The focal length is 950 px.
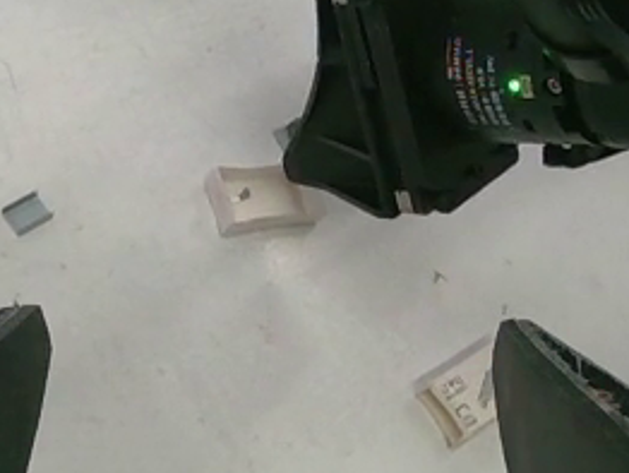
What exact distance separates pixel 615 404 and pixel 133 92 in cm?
38.3

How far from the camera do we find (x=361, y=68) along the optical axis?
32.4 cm

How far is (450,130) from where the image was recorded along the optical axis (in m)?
0.33

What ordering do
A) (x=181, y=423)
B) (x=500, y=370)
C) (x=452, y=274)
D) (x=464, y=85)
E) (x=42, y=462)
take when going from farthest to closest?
(x=452, y=274)
(x=181, y=423)
(x=42, y=462)
(x=464, y=85)
(x=500, y=370)

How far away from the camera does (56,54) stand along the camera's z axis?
0.45 metres

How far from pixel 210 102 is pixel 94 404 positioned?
0.17m

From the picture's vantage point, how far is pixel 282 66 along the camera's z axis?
0.50 metres

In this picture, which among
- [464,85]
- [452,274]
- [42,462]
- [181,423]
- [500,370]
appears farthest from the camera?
[452,274]

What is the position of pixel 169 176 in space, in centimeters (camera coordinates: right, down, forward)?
(-6.9, -2.8, 44.5)

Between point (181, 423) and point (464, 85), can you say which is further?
point (181, 423)

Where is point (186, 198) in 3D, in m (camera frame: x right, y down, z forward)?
(-0.061, -0.018, 0.444)

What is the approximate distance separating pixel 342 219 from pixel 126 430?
0.15 m

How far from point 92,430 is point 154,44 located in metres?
0.20

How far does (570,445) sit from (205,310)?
327 mm

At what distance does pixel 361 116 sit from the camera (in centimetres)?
33.6

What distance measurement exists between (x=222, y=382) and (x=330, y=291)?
7.3cm

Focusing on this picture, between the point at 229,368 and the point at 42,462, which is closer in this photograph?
the point at 42,462

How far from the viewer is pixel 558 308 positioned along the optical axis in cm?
50.6

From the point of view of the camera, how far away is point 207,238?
1.440 feet

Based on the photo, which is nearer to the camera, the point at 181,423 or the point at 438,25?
the point at 438,25

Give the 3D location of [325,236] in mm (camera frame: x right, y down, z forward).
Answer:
(5, 0, 466)

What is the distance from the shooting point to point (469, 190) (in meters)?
0.34

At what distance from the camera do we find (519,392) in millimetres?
130
